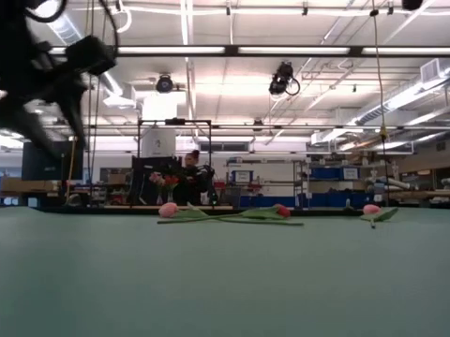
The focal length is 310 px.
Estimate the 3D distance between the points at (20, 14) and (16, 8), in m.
0.006
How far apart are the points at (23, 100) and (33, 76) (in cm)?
2.9
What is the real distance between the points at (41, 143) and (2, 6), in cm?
14.5
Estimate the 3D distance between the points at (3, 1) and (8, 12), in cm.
1.2
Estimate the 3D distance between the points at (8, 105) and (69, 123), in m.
0.07
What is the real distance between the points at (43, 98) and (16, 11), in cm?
11.1
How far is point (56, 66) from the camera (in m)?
0.34
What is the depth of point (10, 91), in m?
0.33
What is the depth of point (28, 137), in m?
0.34
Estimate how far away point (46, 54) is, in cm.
36.0
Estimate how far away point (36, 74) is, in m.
0.34
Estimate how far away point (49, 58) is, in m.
0.36
